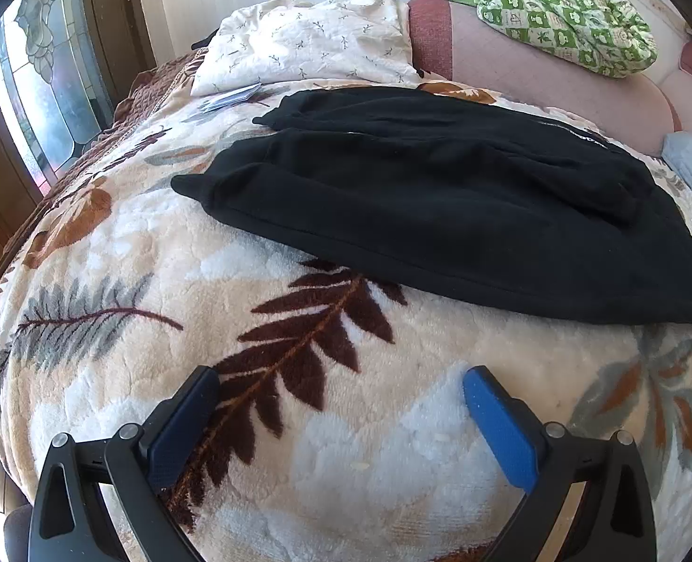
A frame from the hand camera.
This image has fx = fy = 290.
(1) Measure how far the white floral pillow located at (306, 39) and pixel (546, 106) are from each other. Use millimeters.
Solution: They're about 468 mm apart.
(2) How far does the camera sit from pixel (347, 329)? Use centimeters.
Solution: Roughly 11.8 cm.
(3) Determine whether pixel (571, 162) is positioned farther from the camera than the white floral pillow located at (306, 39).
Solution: no
